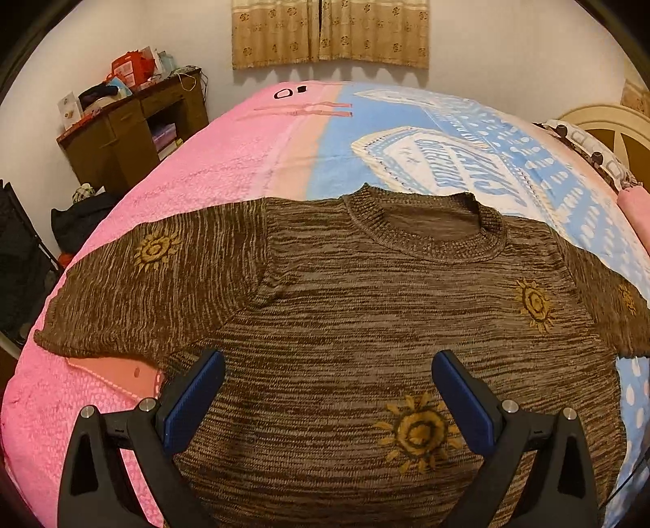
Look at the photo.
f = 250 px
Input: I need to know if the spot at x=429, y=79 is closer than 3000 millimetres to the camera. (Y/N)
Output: Y
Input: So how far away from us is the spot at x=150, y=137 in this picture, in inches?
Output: 41.2 inches
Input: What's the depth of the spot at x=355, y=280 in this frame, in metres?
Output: 0.186 metres
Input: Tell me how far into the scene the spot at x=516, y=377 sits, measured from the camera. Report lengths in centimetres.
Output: 13.0 centimetres
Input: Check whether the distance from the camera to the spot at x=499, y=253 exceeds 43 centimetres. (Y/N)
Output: N
